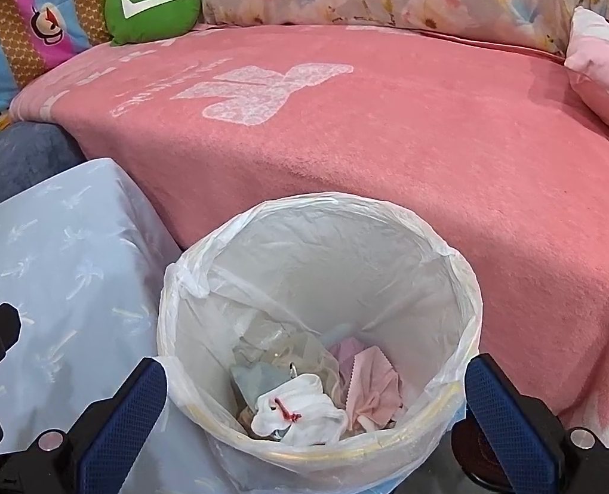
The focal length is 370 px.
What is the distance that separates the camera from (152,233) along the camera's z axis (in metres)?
0.50

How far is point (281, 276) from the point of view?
399mm

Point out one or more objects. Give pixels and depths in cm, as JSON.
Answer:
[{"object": "pale blue palm-print pillow", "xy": [31, 265], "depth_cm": 33.9}, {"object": "pink blanket", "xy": [403, 147], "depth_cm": 37.8}, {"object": "bin", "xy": [320, 312], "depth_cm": 44.3}, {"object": "green round cushion", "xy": [152, 7], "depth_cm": 98.5}]

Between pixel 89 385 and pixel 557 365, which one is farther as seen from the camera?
pixel 557 365

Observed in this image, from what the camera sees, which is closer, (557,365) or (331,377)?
(557,365)

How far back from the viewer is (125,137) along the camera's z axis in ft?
1.73

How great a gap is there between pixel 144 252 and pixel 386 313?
10.70 inches

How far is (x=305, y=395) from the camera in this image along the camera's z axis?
356 mm

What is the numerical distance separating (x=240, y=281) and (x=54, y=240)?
0.24 metres

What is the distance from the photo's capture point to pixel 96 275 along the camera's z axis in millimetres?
321

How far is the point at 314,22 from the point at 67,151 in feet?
2.48

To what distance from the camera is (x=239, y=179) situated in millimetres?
433

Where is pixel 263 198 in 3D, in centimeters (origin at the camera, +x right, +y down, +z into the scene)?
(-4.9, -5.6, 43.0)

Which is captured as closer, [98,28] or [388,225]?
[388,225]

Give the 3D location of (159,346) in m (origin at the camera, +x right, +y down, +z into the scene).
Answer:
(-0.103, 0.069, 0.241)

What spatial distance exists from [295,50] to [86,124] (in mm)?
446

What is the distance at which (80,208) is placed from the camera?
412 millimetres

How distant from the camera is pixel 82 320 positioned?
0.28 meters
